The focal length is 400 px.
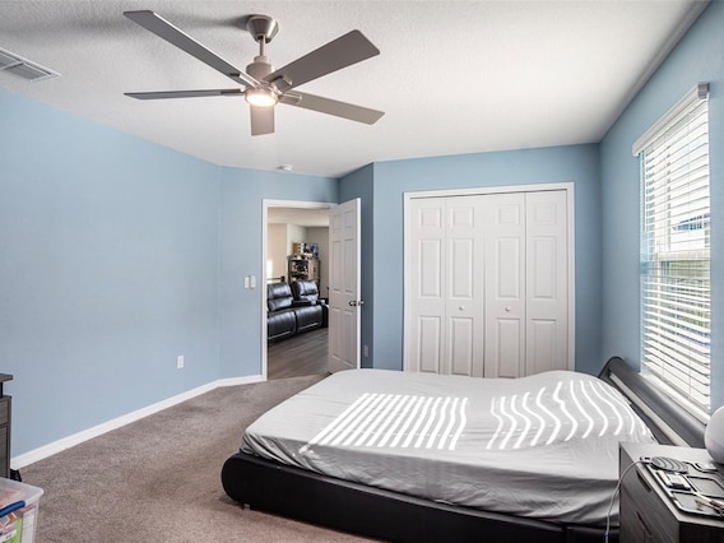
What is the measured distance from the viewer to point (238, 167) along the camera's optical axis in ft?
14.8

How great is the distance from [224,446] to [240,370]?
1670 millimetres

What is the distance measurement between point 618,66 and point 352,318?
317cm

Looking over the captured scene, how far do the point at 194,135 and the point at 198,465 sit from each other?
8.54ft

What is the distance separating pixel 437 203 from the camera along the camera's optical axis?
4049 millimetres

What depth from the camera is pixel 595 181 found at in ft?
11.7

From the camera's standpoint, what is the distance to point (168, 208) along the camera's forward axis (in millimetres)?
3820

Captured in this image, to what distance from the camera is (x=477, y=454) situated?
180 cm

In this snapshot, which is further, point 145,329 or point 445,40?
point 145,329

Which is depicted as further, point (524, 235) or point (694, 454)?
point (524, 235)

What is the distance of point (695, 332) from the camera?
183 cm

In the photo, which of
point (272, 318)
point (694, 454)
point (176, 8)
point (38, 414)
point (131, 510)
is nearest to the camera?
point (694, 454)

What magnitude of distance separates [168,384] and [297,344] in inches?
118

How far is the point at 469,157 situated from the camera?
12.9ft

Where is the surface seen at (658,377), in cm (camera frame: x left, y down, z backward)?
(-169, 61, -225)

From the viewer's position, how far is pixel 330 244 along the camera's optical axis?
499 centimetres

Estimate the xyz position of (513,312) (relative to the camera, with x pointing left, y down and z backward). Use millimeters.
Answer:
(-1445, 396, -3792)

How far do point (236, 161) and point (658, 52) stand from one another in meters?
3.64

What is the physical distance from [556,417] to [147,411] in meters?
3.33

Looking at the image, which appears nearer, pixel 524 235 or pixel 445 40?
pixel 445 40

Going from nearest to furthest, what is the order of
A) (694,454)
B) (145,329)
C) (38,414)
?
1. (694,454)
2. (38,414)
3. (145,329)

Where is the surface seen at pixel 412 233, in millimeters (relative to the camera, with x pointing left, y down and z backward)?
(-525, -390, -4130)

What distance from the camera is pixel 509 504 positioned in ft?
5.45
